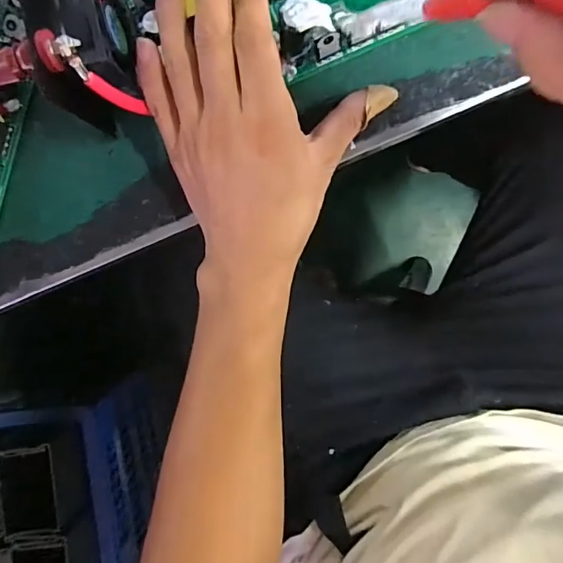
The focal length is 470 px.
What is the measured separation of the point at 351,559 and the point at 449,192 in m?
0.786

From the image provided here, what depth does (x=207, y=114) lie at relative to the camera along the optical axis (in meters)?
0.231

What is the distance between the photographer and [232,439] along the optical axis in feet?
0.954

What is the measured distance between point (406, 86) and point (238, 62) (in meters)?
0.113

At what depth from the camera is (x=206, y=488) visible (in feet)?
0.957

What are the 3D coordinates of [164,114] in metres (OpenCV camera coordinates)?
(-0.066, -0.095, 0.248)

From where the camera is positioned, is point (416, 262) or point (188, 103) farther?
point (416, 262)

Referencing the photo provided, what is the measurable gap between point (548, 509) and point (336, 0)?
1.043 ft

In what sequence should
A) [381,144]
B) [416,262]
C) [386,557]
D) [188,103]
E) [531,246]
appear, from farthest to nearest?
[416,262]
[531,246]
[386,557]
[381,144]
[188,103]

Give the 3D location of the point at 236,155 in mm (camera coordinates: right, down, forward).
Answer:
(-23, -66, 232)

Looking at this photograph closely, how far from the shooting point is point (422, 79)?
27.8 centimetres

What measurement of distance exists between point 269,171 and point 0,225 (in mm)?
189

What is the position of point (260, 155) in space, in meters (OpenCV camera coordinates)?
(-0.011, -0.064, 0.228)

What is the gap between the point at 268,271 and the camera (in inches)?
10.22

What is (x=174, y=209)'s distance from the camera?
29.1cm

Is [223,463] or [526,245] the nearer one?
[223,463]

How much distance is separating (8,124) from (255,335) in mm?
210

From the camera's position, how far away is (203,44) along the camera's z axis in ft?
0.707

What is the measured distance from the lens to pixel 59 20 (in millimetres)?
213

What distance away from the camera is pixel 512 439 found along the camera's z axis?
0.370m

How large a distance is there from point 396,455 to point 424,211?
0.696 m

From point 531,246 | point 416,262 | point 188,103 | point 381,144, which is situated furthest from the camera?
point 416,262
